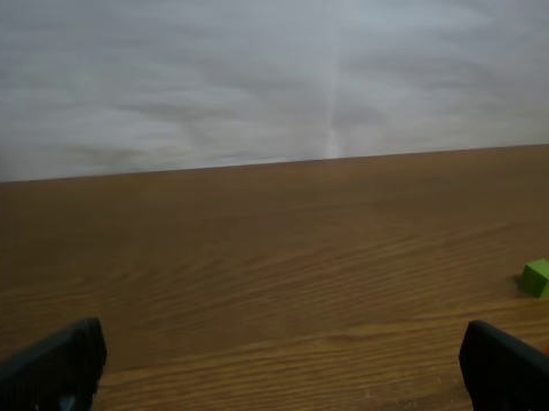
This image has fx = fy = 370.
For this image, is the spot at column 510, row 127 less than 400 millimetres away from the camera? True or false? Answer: False
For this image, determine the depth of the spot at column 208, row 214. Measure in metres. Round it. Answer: 0.50
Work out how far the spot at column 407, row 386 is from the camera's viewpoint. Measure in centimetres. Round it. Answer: 28
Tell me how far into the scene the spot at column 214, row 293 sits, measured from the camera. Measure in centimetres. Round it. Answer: 37
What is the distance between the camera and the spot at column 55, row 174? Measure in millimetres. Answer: 595
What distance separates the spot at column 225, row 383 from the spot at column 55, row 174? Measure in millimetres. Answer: 482
